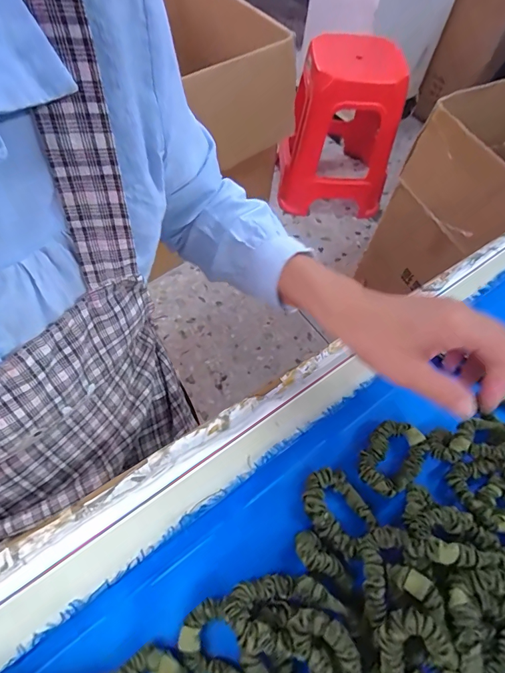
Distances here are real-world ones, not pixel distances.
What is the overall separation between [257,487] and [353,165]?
5.401ft

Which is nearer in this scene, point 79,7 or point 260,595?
point 79,7

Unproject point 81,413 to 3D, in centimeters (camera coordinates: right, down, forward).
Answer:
(-16.4, 7.4, 37.1)

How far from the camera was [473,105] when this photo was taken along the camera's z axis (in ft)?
3.75

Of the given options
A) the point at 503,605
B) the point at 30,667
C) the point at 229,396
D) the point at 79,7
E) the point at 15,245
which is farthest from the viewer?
the point at 229,396

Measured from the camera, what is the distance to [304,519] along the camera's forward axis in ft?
1.01

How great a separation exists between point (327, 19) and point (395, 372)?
1.59 m

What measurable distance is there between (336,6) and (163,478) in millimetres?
1641

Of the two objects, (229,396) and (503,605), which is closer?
(503,605)

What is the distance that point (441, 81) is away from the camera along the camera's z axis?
1650 millimetres

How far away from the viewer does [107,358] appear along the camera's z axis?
0.997 feet

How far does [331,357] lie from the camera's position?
393mm

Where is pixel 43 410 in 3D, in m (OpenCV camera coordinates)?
(-0.144, 0.051, 0.267)

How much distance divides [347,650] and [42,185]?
0.32m

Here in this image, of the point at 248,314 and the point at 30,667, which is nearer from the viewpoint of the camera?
the point at 30,667

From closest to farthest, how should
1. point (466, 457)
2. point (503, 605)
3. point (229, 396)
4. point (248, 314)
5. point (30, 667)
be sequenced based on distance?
point (30, 667) < point (503, 605) < point (466, 457) < point (229, 396) < point (248, 314)

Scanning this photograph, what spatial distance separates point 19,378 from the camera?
0.24 metres

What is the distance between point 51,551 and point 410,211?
1.04 metres

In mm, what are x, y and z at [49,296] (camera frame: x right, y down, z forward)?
(-125, -25, 240)

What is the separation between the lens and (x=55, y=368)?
26.2cm

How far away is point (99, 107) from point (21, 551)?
0.996 ft

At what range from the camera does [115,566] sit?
28.1 centimetres

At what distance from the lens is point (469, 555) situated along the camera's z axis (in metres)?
0.26
